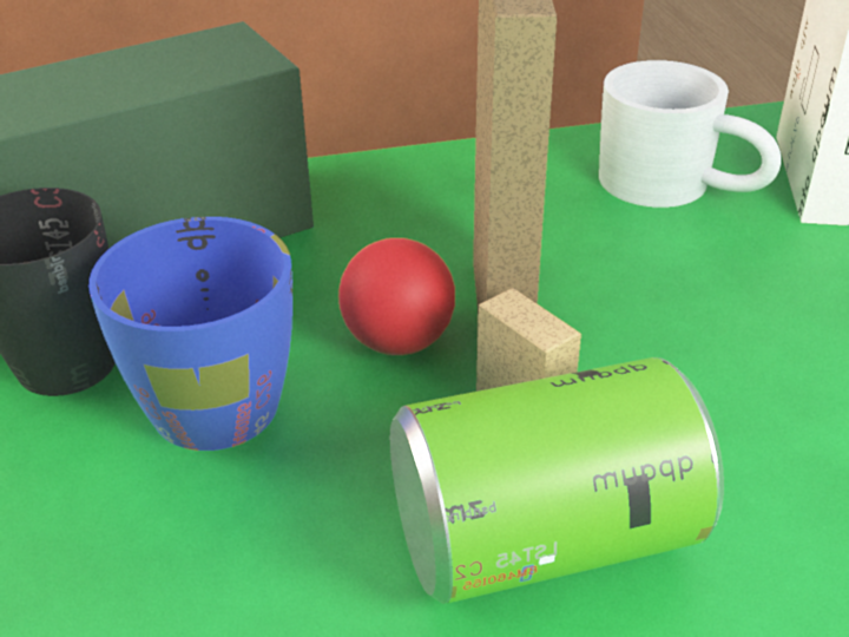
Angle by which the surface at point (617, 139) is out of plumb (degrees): 2
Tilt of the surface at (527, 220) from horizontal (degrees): 90
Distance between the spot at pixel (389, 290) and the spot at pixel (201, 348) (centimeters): 10.1
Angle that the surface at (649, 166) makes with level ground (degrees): 87
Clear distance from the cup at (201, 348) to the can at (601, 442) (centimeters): 6.6
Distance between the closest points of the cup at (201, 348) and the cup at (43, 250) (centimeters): 1.1
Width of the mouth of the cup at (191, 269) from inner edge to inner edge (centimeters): 7.8
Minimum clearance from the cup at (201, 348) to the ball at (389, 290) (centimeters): 3.1
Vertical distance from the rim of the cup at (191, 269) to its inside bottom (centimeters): 7.5
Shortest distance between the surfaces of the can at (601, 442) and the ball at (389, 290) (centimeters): 7.5
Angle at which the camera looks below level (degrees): 38
